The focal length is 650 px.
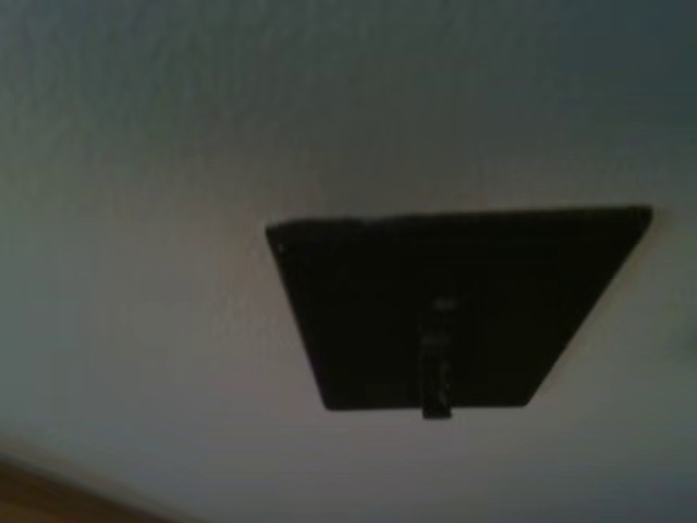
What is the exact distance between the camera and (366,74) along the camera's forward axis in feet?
0.292

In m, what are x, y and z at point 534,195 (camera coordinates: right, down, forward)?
(0.030, -0.012, 0.112)

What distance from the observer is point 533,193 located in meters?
0.111

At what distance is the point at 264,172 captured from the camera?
4.14 inches

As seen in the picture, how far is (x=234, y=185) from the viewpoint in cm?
10.8

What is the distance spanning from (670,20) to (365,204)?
0.172ft

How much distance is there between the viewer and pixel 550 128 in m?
0.098

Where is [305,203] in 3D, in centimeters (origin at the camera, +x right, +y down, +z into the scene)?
(-0.9, -1.1, 11.2)

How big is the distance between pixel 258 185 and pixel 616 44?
57 mm

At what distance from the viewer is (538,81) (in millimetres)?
91

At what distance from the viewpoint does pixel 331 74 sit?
89 millimetres

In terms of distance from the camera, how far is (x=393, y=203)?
0.369ft

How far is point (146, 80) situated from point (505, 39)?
0.158ft

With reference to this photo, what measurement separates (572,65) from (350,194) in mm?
40

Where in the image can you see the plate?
(457, 311)
